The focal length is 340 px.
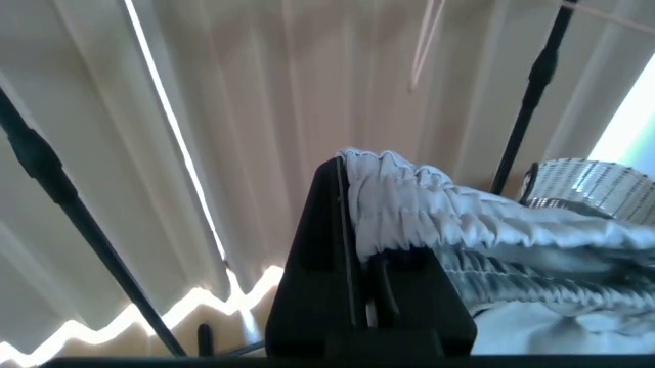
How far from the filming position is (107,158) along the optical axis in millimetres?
708

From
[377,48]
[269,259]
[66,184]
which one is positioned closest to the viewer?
[66,184]

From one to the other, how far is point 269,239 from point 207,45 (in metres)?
0.58

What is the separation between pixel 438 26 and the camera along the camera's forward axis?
0.73 metres

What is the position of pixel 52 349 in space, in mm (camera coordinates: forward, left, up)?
(964, 791, -492)

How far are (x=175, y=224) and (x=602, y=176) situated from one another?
1.17 m

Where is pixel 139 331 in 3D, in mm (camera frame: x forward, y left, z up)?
(995, 554, -454)

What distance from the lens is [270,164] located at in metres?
0.84

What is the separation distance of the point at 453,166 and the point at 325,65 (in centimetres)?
54.0

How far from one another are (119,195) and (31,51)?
1.081 ft

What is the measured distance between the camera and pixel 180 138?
728mm

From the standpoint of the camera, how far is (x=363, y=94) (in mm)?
792

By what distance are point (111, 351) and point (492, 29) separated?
1.35 meters

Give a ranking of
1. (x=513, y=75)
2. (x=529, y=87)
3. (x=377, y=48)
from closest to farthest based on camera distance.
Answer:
(x=529, y=87), (x=377, y=48), (x=513, y=75)

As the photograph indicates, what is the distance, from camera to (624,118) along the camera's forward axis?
1.10 meters

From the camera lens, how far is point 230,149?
2.593 ft

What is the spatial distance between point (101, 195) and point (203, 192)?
217mm

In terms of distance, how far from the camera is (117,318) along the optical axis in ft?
3.31

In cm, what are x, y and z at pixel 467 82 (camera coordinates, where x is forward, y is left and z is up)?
(85.0, -37.3, 25.9)

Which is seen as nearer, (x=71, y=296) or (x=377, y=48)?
(x=377, y=48)

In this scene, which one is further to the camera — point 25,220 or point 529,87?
point 25,220

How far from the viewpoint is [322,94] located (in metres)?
0.76

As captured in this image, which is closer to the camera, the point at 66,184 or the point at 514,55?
the point at 66,184
